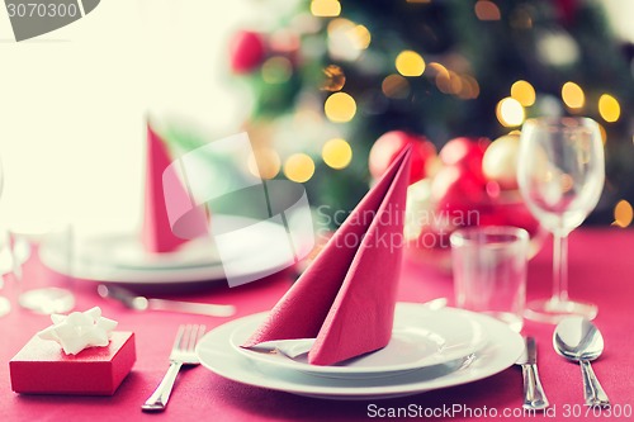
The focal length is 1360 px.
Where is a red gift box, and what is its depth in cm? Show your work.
Location: (72, 368)
Endpoints: (10, 373), (135, 360)
Span in the image = sqrt((135 - 10)**2 + (373 - 360)**2) = 126 px
Actual span ~ 10.2 cm
Depth = focal length * actual span / span in the image = 1360 * 10.2 / 126 = 110.1 cm
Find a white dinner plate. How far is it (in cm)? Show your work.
Location: (369, 387)
Endpoints: (202, 364), (514, 361)
Span in the image = sqrt((514 - 202)**2 + (364 - 361)**2) = 312 px
Actual span ~ 25.0 cm
Depth = focal length * actual span / span in the image = 1360 * 25.0 / 312 = 109.0 cm
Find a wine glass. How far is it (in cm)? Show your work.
Location: (561, 195)
Endpoints: (556, 322), (561, 119)
Span in the image = sqrt((561 - 556)**2 + (322 - 119)**2) = 203 px
Actual span ~ 21.0 cm
Depth = focal length * actual span / span in the image = 1360 * 21.0 / 203 = 140.7 cm
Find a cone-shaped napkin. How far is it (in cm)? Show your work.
Location: (349, 280)
Endpoints: (308, 359), (410, 153)
Span in the image = sqrt((410 - 308)**2 + (359 - 153)**2) = 230 px
Actual span ~ 19.0 cm
Depth = focal length * actual span / span in the image = 1360 * 19.0 / 230 = 112.3 cm
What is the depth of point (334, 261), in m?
1.138
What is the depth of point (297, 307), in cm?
112.8
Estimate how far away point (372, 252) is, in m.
1.117
